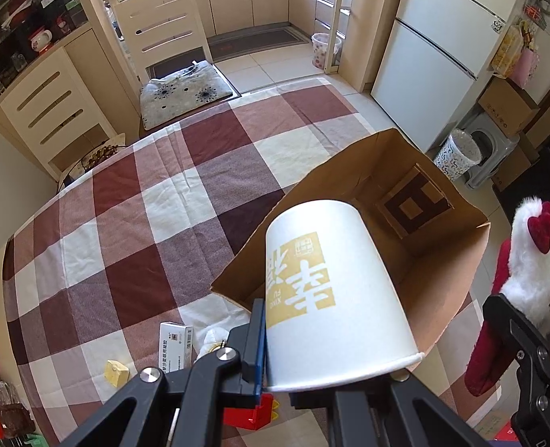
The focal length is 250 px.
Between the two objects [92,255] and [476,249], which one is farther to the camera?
[92,255]

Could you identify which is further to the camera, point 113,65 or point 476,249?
point 113,65

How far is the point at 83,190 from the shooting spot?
15.25 inches

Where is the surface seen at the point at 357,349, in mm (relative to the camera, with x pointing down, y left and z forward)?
(39, -26, 66)

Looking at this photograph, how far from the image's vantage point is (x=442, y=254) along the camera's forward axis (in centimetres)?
24.9

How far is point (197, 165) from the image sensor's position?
1.300ft

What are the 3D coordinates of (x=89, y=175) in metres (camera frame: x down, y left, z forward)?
(-0.108, 0.388, 0.400)

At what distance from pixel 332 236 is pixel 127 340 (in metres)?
0.35

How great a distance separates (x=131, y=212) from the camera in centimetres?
36.6

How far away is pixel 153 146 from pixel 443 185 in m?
0.47

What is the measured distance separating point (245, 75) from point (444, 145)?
1449 mm

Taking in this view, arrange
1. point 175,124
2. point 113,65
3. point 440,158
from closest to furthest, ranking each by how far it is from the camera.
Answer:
point 175,124 → point 113,65 → point 440,158

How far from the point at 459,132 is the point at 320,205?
152.0 cm

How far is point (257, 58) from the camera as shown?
67.57 inches

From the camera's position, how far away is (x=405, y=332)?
0.239 feet

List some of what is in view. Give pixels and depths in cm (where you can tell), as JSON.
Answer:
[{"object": "white paper cup", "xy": [330, 292], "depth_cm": 8.2}, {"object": "white medicine box", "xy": [176, 345], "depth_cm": 26.4}, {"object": "checked tablecloth", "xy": [126, 220], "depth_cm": 36.1}, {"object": "open brown paper bag", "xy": [430, 244], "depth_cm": 28.1}, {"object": "red block", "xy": [252, 413]}]

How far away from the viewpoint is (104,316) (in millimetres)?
301

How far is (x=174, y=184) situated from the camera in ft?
1.26
